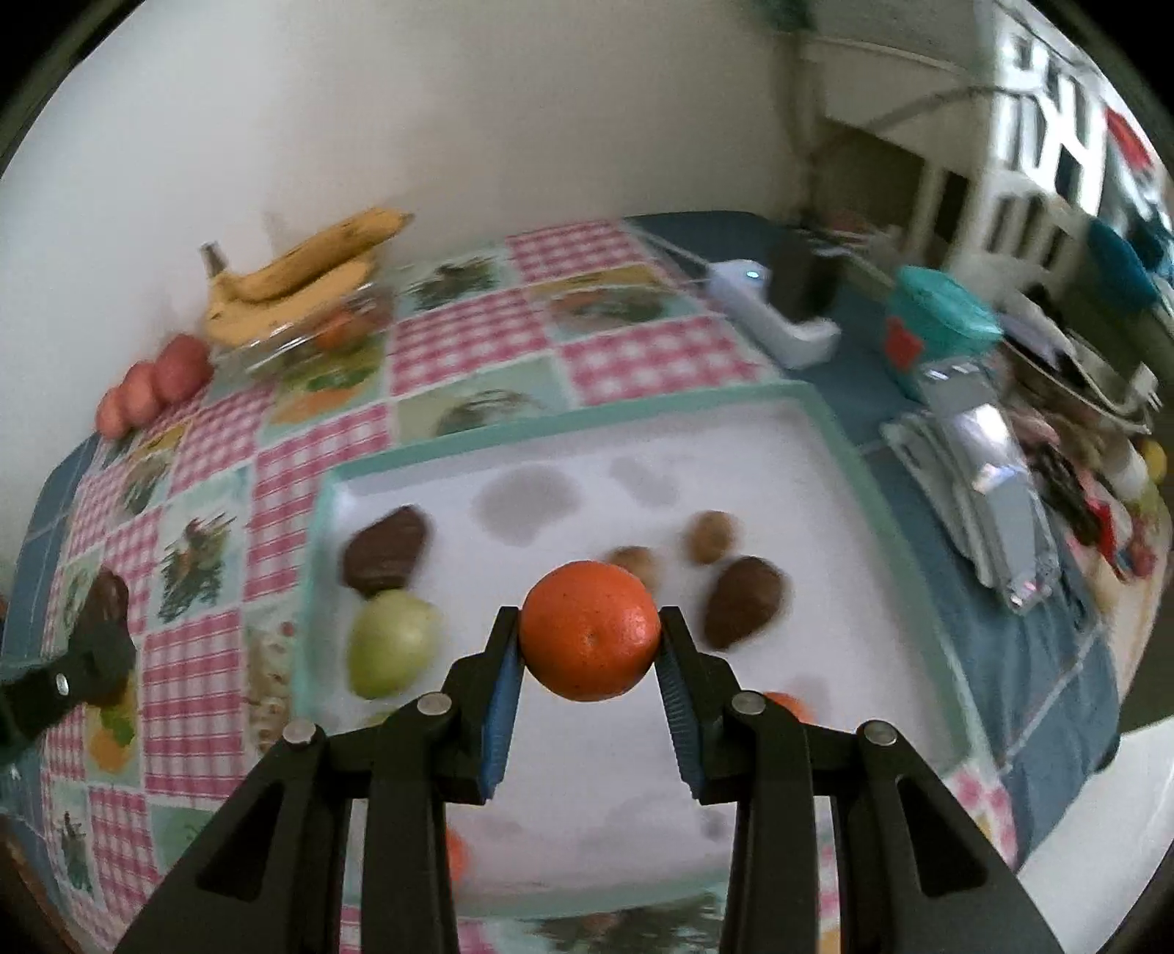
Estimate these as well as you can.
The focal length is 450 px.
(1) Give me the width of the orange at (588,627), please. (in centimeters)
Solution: 3.3 cm
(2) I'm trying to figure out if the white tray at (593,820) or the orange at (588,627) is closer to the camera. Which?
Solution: the orange
